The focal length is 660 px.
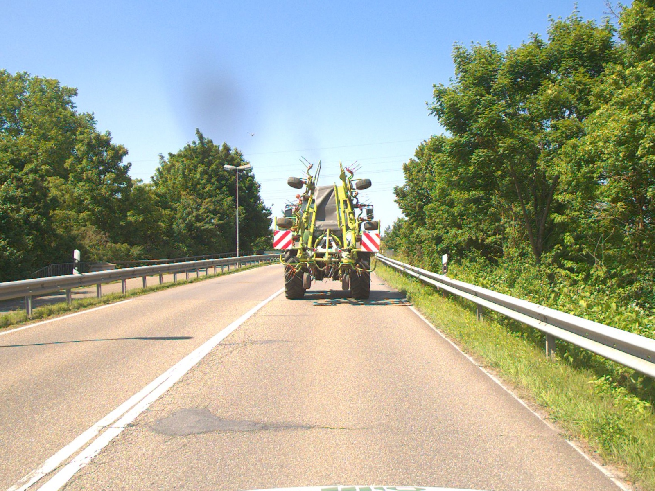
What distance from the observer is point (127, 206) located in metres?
43.2

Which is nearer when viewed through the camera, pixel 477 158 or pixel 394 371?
pixel 394 371

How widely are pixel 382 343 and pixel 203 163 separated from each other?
5819 cm

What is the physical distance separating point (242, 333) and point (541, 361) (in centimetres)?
513

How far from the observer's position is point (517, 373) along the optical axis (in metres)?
7.23

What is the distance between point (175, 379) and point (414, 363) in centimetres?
297

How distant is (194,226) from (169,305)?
37377mm

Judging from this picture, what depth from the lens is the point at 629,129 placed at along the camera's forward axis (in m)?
11.5

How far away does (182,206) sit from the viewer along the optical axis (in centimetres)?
5446

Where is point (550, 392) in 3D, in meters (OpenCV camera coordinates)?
(2.17, 1.36, 6.40)

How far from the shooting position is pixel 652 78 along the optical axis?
472 inches

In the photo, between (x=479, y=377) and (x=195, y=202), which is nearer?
(x=479, y=377)

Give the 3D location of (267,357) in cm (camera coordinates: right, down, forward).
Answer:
(-79, 140, 870)

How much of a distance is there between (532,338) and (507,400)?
111 inches

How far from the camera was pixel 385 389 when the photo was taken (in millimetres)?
6889

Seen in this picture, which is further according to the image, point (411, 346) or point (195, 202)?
point (195, 202)

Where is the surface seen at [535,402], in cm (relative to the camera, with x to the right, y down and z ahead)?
(199, 143, 630)

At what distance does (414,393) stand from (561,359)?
2.07m

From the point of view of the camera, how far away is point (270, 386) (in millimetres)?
7035

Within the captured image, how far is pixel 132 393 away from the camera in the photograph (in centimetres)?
658

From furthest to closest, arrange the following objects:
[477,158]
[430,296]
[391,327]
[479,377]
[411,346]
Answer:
[477,158] > [430,296] > [391,327] > [411,346] > [479,377]

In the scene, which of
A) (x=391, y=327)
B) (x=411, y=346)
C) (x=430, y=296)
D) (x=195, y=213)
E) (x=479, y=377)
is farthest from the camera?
(x=195, y=213)

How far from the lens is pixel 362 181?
16092 mm
